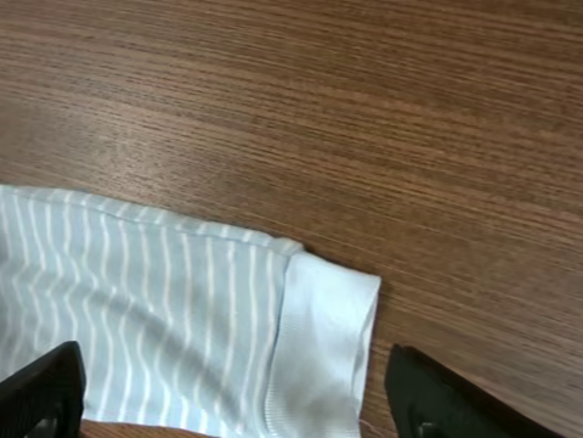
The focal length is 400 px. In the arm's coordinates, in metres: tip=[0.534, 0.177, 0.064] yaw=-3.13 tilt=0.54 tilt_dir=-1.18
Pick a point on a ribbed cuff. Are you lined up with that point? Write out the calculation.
Ribbed cuff: at (329, 297)
Going straight down, the gripper lands at: (279, 314)
Gap right in the image ≈ 0.020 m
Gap up in the image ≈ 0.008 m
Image right, in the arm's axes = (cos(yaw), sin(yaw)) = (cos(-3.13), sin(-3.13)) = (-1.000, -0.012)
Image up, in the arm's axes = (-sin(yaw), cos(yaw)) = (0.012, -1.000)
Move = gap right × image right + gap up × image up = 0.020 × (-1.000, -0.012) + 0.008 × (0.012, -1.000) = (-0.020, -0.008) m
New position = tip + move = (0.534, 0.177) + (-0.020, -0.008) = (0.514, 0.169) m
Length of the move = √((-0.020)² + (-0.008)²) = 0.022 m
Lined up (within 0.02 m)? 0.022 ≥ 0.02, so no
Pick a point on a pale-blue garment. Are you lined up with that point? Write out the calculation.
Pale-blue garment: at (216, 321)
Going straight down, the gripper lands at: (279, 314)
Gap right in the image ≈ -0.027 m
Gap up in the image ≈ -0.005 m
Image right, in the arm's axes = (cos(yaw), sin(yaw)) = (cos(-3.13), sin(-3.13)) = (-1.000, -0.012)
Image up, in the arm's axes = (-sin(yaw), cos(yaw)) = (0.012, -1.000)
Move = gap right × image right + gap up × image up = -0.027 × (-1.000, -0.012) + (-0.005) × (0.012, -1.000) = (0.027, 0.005) m
New position = tip + move = (0.534, 0.177) + (0.027, 0.005) = (0.561, 0.182) m
Length of the move = √(0.027² + 0.005²) = 0.027 m
Lined up (within 0.02 m)? 0.027 ≥ 0.02, so no
